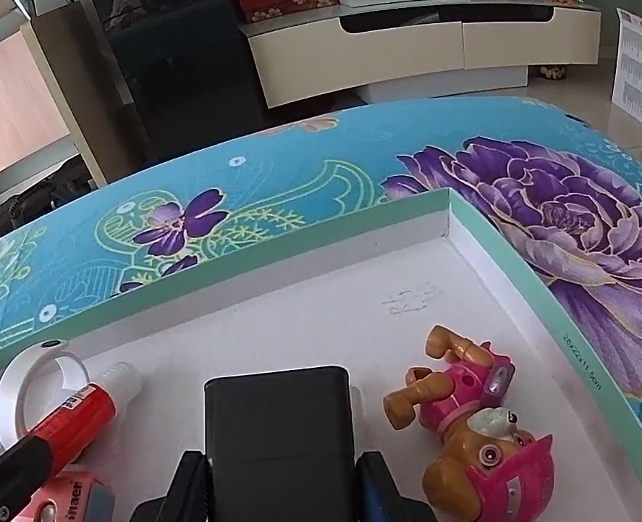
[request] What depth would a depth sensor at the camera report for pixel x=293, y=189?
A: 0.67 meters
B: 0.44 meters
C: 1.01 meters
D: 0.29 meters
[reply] D
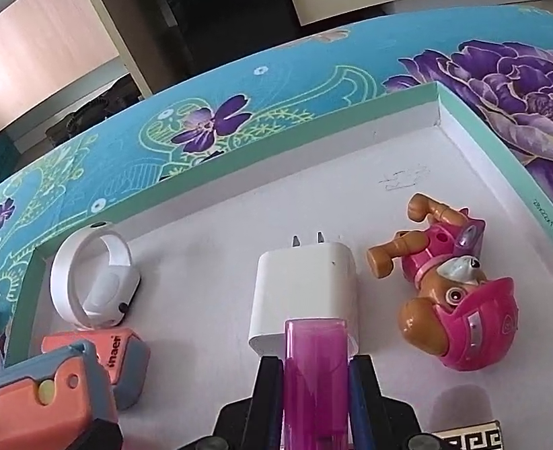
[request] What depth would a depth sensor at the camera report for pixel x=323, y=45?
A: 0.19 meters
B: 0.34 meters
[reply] B
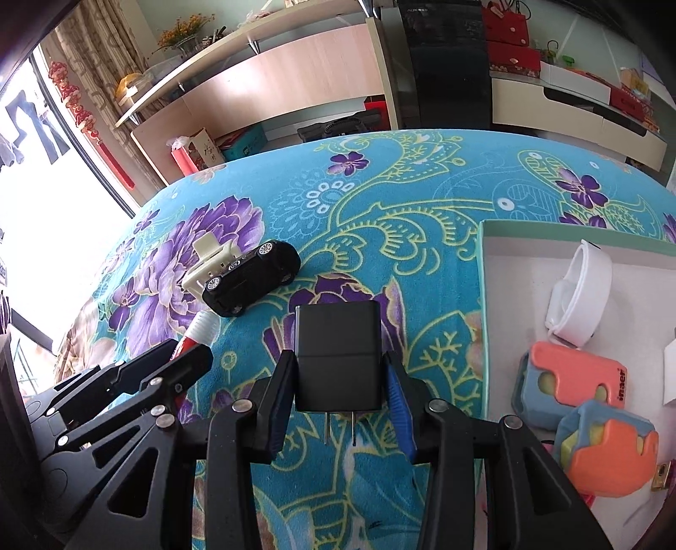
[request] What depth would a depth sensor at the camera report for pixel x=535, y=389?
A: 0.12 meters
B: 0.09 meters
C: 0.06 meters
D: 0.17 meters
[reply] B
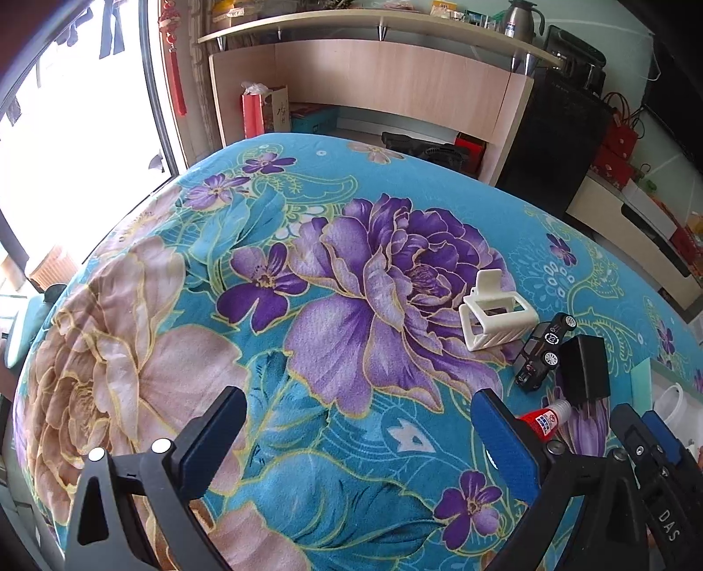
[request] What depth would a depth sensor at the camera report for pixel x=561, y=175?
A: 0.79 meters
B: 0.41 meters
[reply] A
